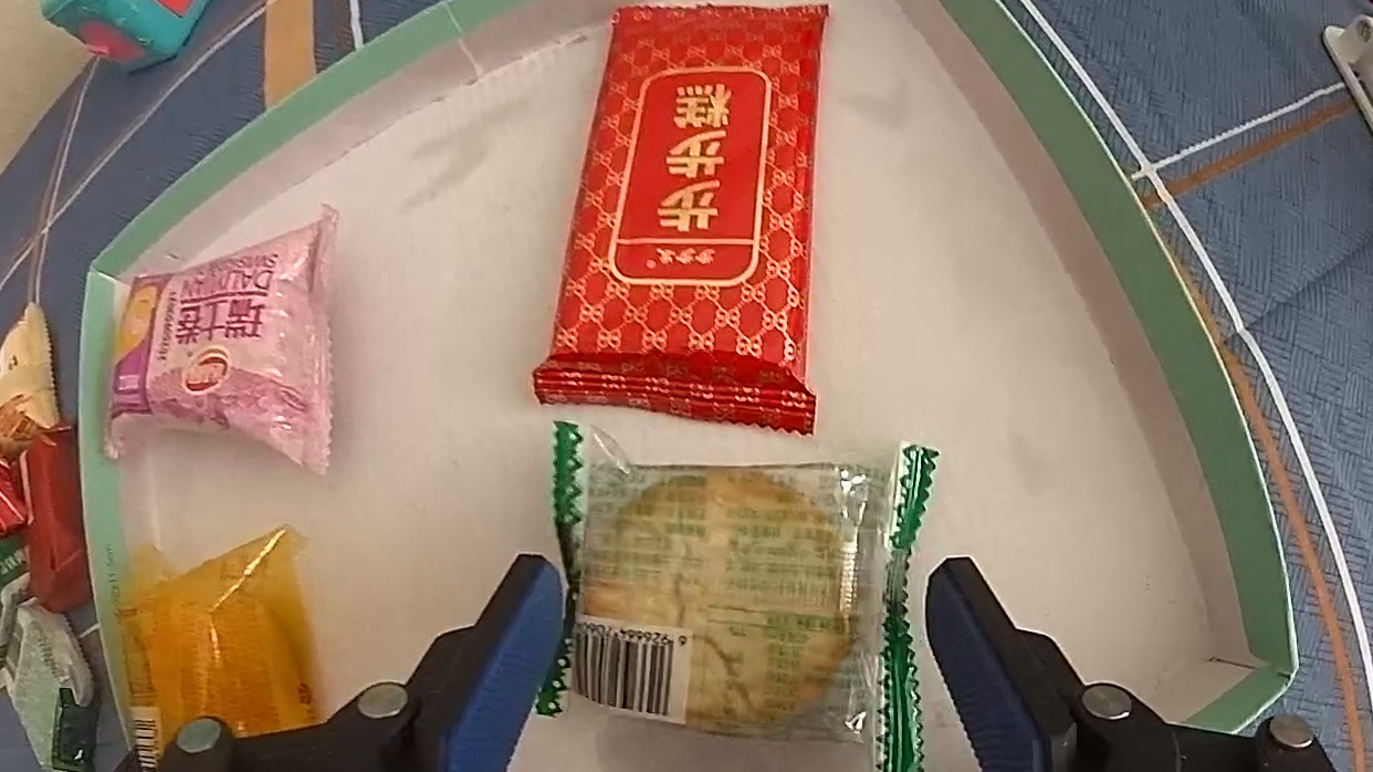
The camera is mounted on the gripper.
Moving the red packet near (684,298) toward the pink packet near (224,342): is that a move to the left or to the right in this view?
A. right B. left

B.

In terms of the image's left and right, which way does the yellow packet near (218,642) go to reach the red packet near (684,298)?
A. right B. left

A.

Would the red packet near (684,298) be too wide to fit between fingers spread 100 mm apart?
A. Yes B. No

B.

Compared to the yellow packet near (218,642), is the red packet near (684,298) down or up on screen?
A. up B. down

A.

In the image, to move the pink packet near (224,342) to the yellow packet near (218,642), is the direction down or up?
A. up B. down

B.

